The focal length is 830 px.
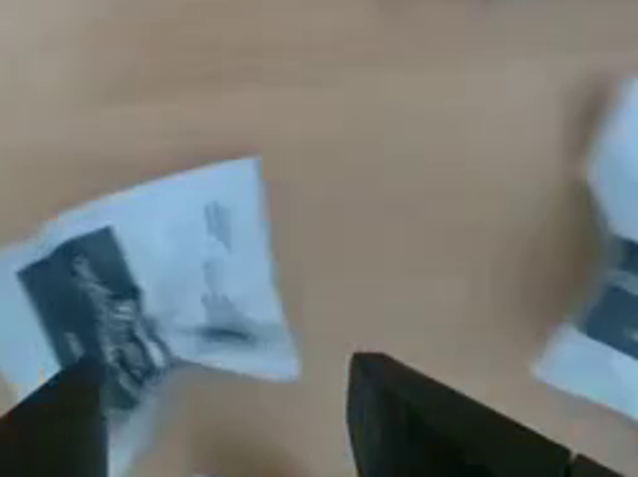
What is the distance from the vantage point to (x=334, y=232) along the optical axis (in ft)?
0.476

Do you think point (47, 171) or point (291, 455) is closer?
point (47, 171)

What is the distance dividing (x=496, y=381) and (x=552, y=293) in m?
0.019

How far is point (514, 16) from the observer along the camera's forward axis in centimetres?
13.8

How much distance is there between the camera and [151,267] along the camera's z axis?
5.44 inches

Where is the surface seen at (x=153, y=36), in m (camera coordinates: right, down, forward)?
(-0.027, -0.033, 0.130)

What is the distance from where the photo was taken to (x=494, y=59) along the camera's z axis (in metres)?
0.139

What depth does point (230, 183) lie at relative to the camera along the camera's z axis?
0.139 m

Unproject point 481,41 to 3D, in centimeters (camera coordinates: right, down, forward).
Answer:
(2.5, -3.1, 13.8)

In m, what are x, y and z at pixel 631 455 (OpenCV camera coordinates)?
(0.056, 0.040, 0.166)

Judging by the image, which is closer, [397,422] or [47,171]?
[397,422]

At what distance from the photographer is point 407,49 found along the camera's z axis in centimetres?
13.7

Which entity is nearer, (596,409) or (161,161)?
(161,161)

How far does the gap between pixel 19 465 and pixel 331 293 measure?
0.084 meters

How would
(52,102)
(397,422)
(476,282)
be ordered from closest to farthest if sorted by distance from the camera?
(397,422) < (52,102) < (476,282)

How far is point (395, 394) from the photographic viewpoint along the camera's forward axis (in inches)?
3.69

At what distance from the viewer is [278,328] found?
0.148m

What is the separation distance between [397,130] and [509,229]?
0.026 meters

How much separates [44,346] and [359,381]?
5.8cm

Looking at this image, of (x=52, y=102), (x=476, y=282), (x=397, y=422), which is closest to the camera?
(x=397, y=422)

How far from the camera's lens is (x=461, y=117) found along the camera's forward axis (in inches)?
5.58

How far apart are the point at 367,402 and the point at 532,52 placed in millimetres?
68

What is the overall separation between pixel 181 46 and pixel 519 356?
0.081m
